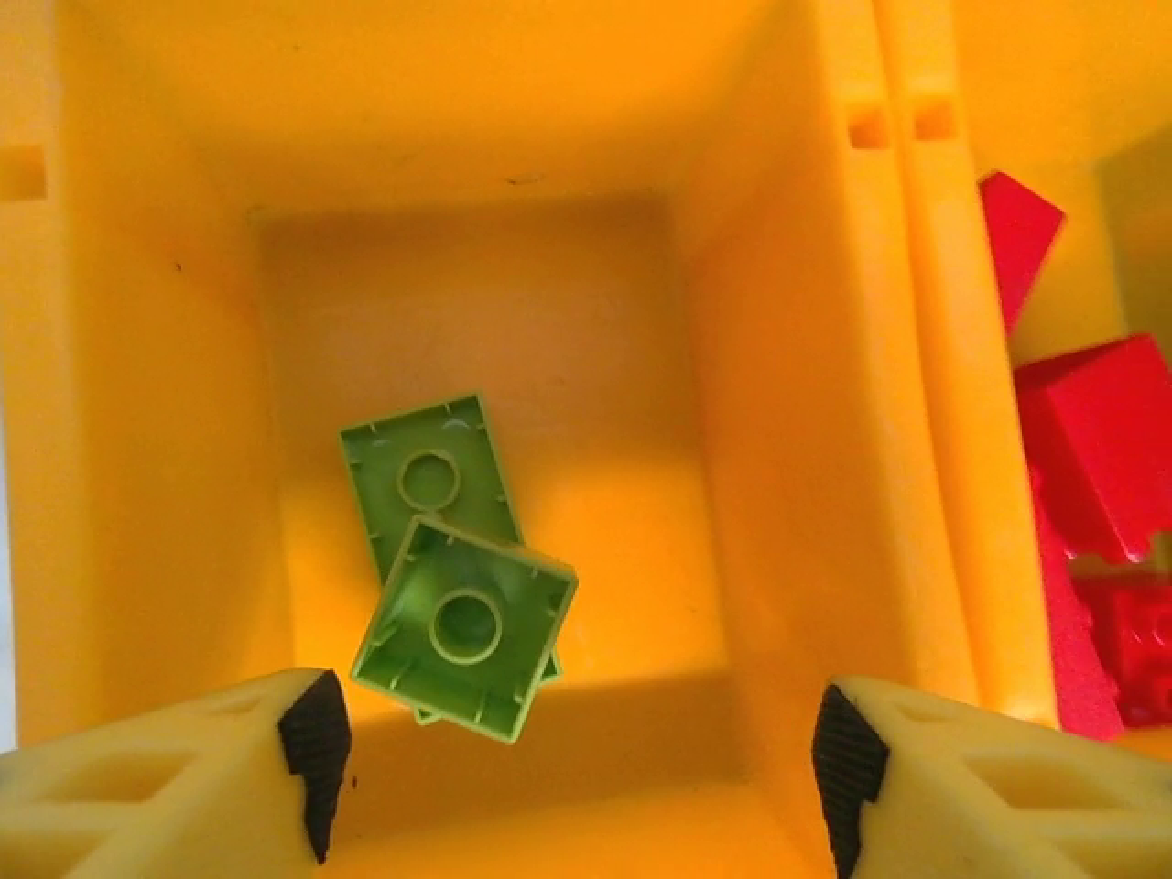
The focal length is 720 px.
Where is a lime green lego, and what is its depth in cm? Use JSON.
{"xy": [458, 645], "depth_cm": 12.9}
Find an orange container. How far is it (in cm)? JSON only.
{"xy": [678, 227], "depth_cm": 17.6}
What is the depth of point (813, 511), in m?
0.122
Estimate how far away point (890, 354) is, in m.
0.101
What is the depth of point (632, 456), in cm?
17.3
